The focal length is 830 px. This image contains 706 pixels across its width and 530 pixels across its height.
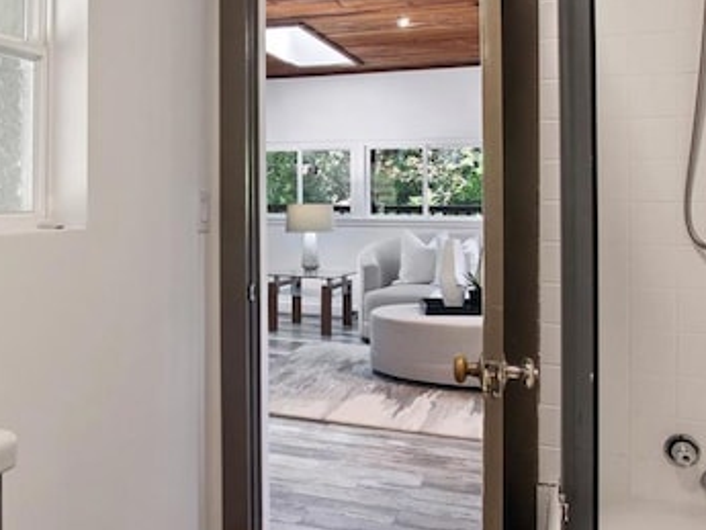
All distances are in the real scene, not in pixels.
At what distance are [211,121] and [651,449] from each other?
1.61 m

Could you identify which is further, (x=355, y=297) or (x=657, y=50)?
(x=355, y=297)

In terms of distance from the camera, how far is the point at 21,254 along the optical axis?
1.75 m

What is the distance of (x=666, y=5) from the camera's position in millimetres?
2271

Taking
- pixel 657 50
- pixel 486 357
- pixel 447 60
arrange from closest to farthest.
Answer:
pixel 486 357
pixel 657 50
pixel 447 60

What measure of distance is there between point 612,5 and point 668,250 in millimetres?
654

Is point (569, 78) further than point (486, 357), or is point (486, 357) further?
point (569, 78)

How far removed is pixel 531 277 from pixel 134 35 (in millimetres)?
1258

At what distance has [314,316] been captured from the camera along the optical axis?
29.2 ft

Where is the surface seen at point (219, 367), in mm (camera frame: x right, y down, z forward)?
(-434, 333, 2672)

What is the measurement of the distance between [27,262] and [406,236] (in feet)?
20.9

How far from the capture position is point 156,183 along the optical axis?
2341 millimetres

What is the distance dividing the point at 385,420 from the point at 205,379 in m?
2.26

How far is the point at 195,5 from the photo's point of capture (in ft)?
8.45

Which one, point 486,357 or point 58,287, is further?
point 58,287

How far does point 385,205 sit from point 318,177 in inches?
32.7

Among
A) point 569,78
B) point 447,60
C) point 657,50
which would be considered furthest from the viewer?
point 447,60

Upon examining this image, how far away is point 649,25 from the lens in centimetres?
228

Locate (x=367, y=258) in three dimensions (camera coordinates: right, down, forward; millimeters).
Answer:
(123, -51, 7933)

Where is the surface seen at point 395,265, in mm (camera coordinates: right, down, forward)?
(404, 8, 8206)

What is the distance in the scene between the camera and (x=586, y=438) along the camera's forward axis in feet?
4.77

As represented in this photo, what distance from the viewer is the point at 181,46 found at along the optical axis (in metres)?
2.49

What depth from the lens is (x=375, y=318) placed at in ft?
19.8
